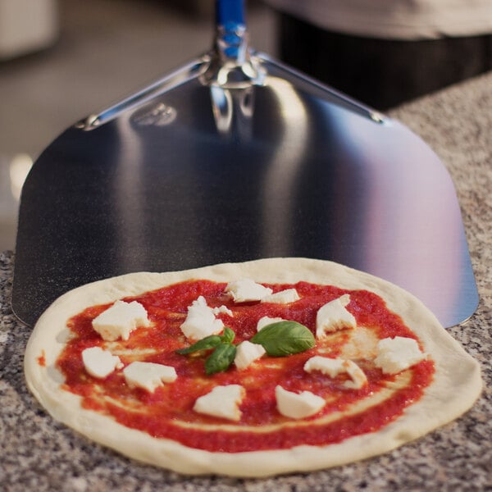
### How long is the mozzarella cheese chunk at pixel (337, 370), as best you can tell? A rough figure will do. Reply in plain English.
Tip to tip, the mozzarella cheese chunk at pixel (337, 370) measures about 4 cm.

### Length of the uncooked pizza? A rough figure will do. Reply in plain English.
The longest side of the uncooked pizza is approximately 31 cm.

### Along whichever side is longest, how long is the raw pizza dough? A rough figure will do. Reply in plain English.
The physical length of the raw pizza dough comes to roughly 31 cm.

### What's the z-distance of the mozzarella cheese chunk at pixel (337, 370) from the camera? A rough figure will do. Reply in plain English.
From the viewpoint of this photo, the mozzarella cheese chunk at pixel (337, 370) is 92 cm away.

### I want to know how far the raw pizza dough is from the camera. A rough figure will do. Reply in plain English.
The depth of the raw pizza dough is 85 cm.

### Depth reading at the uncooked pizza? A rough figure will do. Reply in plain English.
Judging by eye, the uncooked pizza is 94 cm from the camera.

